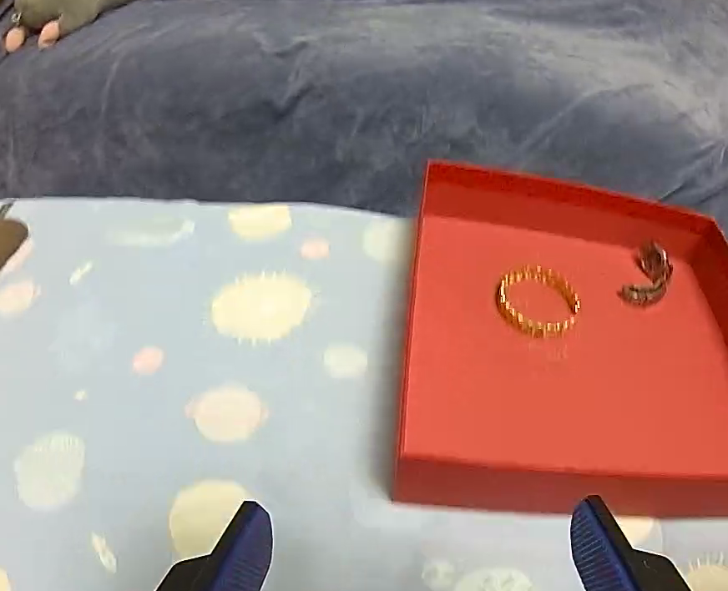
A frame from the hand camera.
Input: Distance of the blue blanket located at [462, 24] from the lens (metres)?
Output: 0.811m.
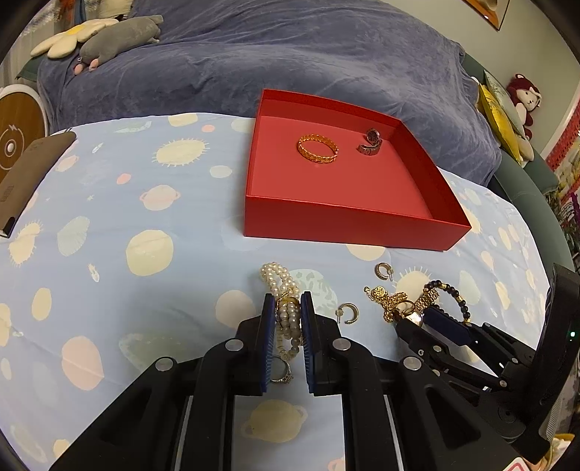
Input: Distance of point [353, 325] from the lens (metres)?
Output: 0.169m.
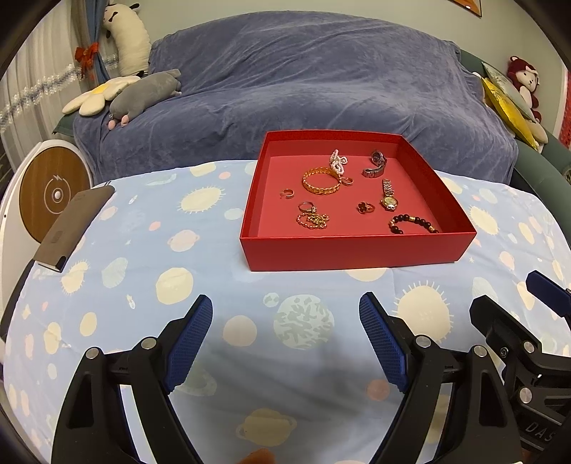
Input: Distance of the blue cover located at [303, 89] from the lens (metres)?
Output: 0.720m.
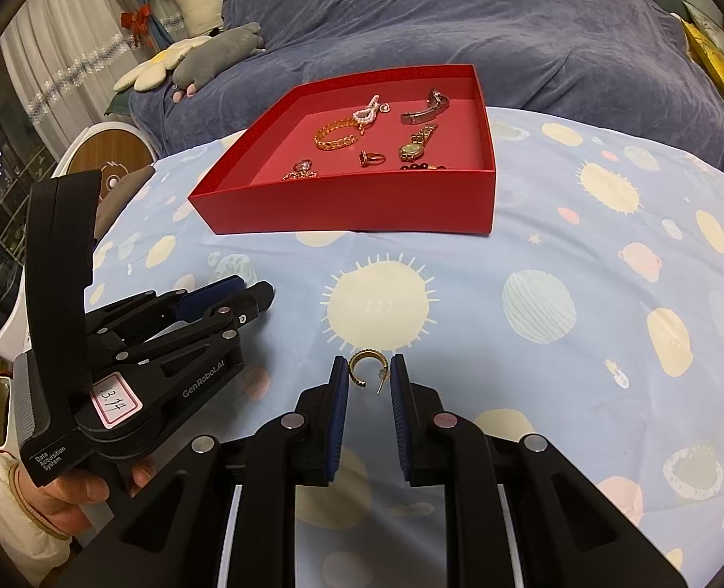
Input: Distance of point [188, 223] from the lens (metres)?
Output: 0.285m.
